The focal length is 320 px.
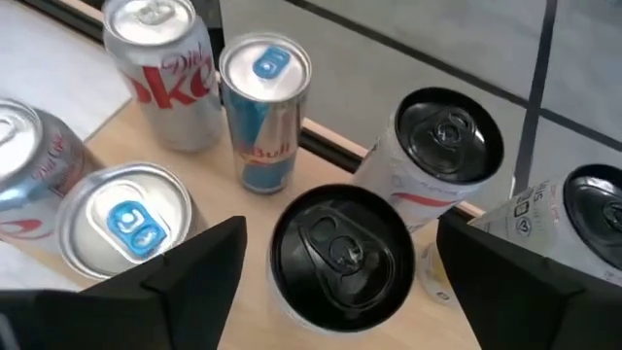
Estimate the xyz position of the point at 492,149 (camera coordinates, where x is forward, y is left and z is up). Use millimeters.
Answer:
(149, -84, 13)

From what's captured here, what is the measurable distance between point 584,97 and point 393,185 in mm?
2023

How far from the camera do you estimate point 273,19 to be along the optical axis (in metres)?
1.594

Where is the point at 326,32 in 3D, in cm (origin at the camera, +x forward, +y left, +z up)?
(159.4, -5.3, 73.5)

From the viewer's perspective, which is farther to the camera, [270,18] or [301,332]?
[270,18]

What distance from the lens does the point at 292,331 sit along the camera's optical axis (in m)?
0.245

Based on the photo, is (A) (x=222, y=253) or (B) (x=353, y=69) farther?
(B) (x=353, y=69)

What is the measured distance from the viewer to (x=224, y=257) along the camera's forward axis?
3.38 inches

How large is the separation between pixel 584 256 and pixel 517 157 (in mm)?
1479

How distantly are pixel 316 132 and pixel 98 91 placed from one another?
24.4 centimetres

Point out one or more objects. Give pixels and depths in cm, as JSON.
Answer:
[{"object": "black-topped can", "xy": [340, 248], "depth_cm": 12.0}]

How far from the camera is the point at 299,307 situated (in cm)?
11.0

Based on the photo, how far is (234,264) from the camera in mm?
94

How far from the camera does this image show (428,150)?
14.4 cm

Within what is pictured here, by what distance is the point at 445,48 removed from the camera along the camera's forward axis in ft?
5.416

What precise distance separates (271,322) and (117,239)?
6.05 inches

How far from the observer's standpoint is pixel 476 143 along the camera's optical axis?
150mm

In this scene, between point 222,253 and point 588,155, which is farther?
point 588,155
